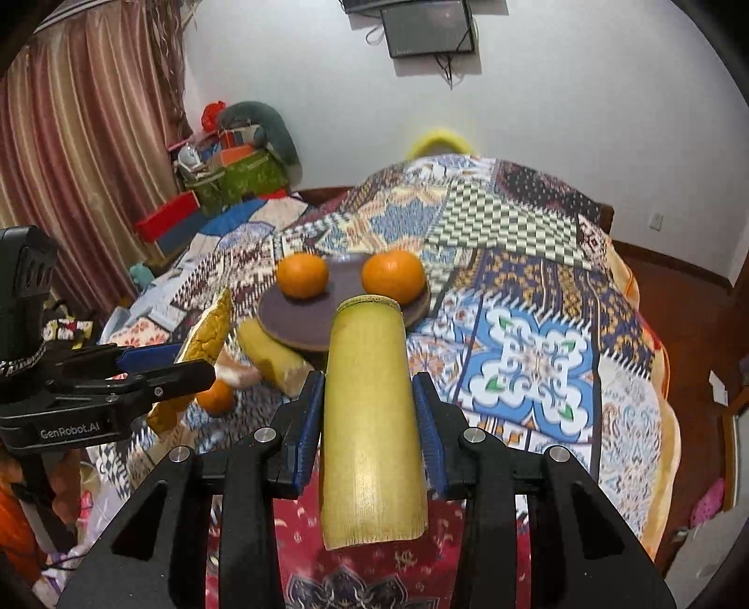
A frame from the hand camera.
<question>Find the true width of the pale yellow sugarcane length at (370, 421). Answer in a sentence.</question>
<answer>I'd put it at 33 millimetres.</answer>
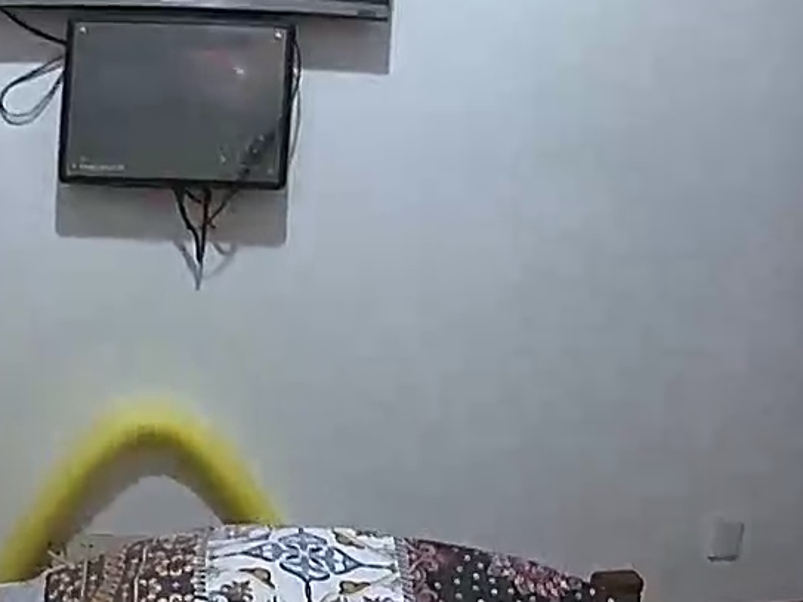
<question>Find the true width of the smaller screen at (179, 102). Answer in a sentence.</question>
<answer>I'd put it at 397 millimetres.</answer>
